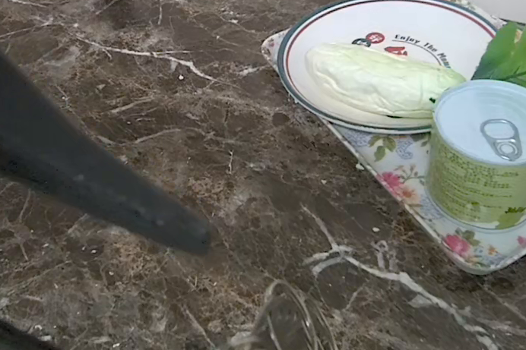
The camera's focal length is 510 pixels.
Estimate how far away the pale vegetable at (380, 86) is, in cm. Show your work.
Real span ≈ 4.6 cm
Edges: (374, 113), (389, 53)
Span in pixels = √((389 - 374)² + (113 - 53)²) = 62 px
Depth = focal length × real span / span in pixels = 510 × 4.6 / 62 = 37.8 cm
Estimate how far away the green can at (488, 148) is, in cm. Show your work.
Real span ≈ 9.3 cm
Edges: (464, 223), (510, 84)
Span in pixels = √((510 - 464)² + (223 - 84)²) = 146 px
Depth = focal length × real span / span in pixels = 510 × 9.3 / 146 = 32.5 cm
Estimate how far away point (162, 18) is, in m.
0.61
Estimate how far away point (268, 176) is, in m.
0.40
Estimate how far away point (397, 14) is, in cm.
51.4
